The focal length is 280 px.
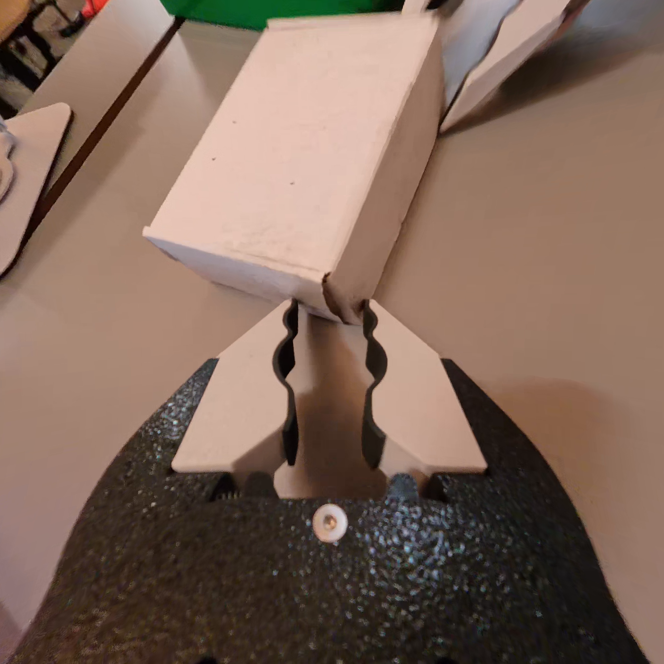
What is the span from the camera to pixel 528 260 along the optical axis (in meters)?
0.145

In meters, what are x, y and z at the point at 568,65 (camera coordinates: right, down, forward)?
(0.149, -0.168, 0.176)

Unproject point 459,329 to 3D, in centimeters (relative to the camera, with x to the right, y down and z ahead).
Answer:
(6.5, -0.2, 14.3)

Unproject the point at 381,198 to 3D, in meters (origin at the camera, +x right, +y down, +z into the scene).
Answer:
(0.023, -0.064, 0.132)

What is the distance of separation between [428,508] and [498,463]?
0.024m

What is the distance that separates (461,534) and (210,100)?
1.146ft

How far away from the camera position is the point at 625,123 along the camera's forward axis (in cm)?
15.5

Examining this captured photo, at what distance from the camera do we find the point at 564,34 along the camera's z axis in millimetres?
183

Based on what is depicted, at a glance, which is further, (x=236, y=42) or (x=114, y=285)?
(x=236, y=42)

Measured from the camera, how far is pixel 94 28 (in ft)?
1.185

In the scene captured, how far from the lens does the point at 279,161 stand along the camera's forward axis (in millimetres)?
135

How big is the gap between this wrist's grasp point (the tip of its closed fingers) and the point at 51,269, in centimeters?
25.4

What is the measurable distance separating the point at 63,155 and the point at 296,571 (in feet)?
1.393

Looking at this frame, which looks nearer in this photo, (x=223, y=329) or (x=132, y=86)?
(x=223, y=329)

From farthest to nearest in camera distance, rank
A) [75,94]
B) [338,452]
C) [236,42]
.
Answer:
1. [75,94]
2. [236,42]
3. [338,452]

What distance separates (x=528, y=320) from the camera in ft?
0.448

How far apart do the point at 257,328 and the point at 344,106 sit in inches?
4.62

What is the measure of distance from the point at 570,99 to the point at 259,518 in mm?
262

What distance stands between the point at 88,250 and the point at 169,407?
23.8 cm

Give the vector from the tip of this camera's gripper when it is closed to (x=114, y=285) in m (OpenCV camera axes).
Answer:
(-0.166, -0.021, 0.059)

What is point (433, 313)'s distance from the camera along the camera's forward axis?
0.489ft

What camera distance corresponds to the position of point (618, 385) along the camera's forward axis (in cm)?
12.0

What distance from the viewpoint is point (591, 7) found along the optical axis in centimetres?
18.5

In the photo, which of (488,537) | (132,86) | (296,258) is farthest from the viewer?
(132,86)

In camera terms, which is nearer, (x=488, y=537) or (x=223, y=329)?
(x=488, y=537)

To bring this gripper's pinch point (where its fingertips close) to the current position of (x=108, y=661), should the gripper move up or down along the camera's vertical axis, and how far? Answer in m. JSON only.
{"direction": "down", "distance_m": 0.058}

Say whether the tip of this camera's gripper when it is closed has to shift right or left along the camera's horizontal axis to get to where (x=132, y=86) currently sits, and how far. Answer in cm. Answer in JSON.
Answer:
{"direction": "left", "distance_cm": 21.2}
